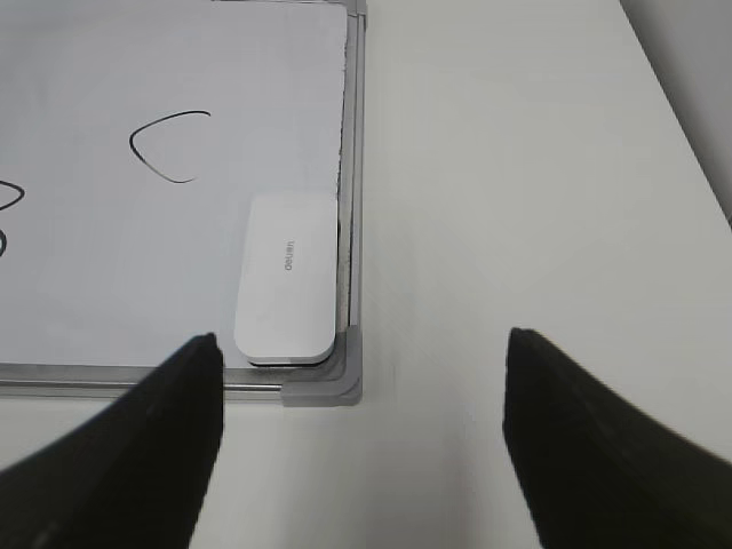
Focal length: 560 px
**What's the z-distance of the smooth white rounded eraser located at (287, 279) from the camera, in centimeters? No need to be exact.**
39 centimeters

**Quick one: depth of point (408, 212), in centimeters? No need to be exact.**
44 centimeters

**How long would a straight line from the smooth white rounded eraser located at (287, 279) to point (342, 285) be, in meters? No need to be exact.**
0.04 meters

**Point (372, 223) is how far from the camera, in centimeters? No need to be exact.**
43 centimeters

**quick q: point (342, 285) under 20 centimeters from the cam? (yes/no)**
no

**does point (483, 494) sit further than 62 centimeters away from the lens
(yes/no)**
no

